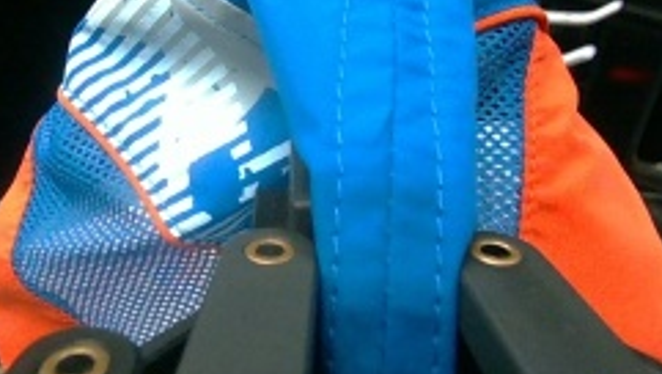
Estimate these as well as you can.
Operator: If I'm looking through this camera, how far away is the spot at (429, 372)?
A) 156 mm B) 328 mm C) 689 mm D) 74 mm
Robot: D
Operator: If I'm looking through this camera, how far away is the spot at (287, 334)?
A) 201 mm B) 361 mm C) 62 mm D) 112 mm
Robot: C
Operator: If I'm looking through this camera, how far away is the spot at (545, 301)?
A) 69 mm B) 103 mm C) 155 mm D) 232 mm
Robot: A
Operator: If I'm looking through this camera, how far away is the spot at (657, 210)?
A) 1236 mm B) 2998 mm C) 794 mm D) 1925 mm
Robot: D
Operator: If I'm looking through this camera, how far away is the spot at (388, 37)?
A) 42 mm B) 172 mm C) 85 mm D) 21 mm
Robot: C
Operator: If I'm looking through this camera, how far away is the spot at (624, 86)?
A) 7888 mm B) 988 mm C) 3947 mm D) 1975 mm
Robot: D
